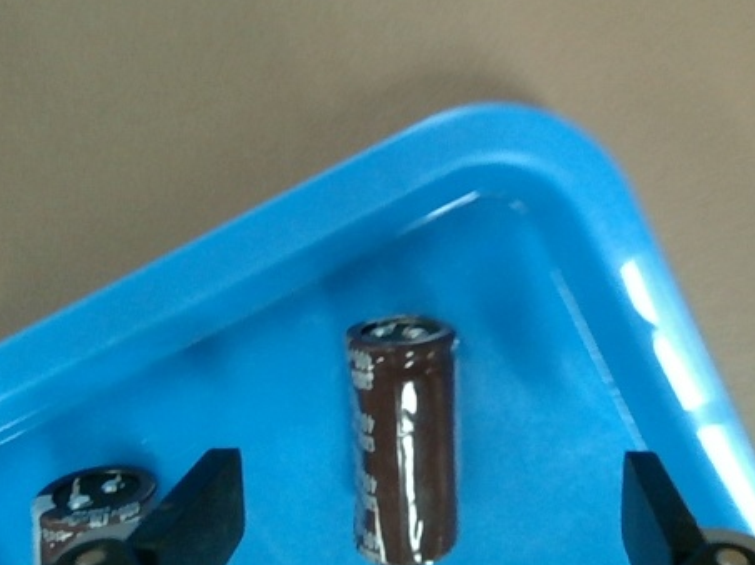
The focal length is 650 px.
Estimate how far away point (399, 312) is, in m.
0.187
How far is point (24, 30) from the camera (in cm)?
17.6
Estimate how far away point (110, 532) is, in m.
0.167
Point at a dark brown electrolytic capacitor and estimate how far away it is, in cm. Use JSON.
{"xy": [404, 444], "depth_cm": 16.4}
